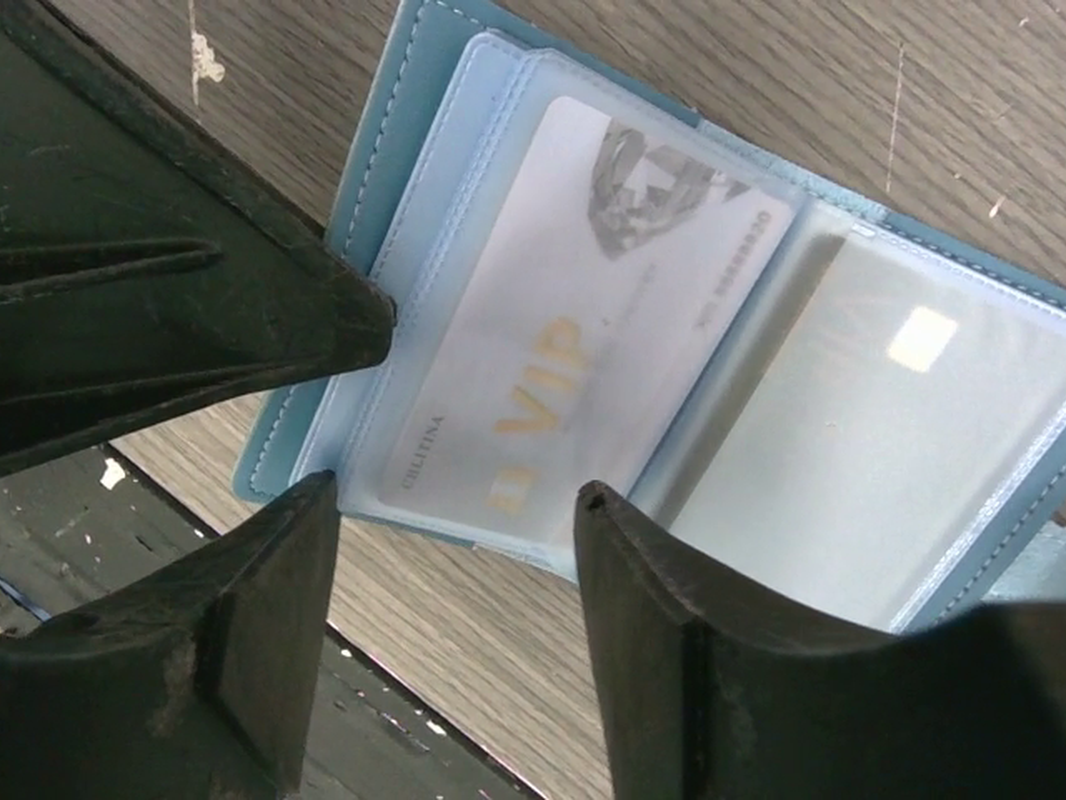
- In a per-half count of items, which half's total, left or right, does the card holder near (881, 540) add to?
- right
- A hand reaching in from which edge of the photo is more likely to knock the card holder near (881, 540), right or left?
- right
